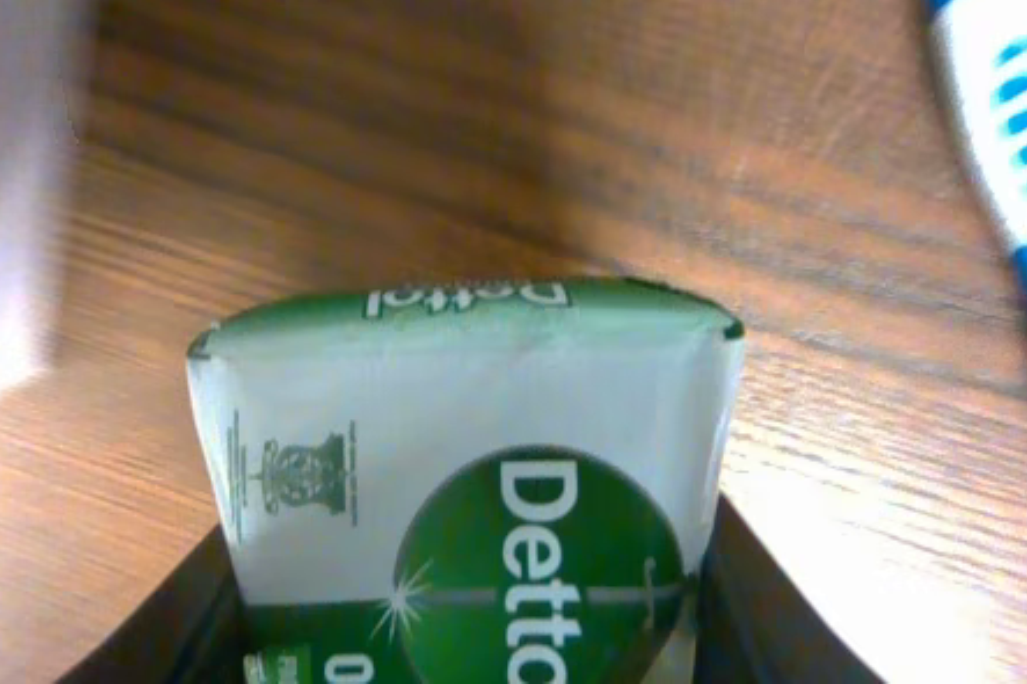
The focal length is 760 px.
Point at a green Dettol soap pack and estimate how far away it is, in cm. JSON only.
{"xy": [462, 432], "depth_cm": 7.1}
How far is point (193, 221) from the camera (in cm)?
13.8
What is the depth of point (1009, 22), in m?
0.109
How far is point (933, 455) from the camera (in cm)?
12.4
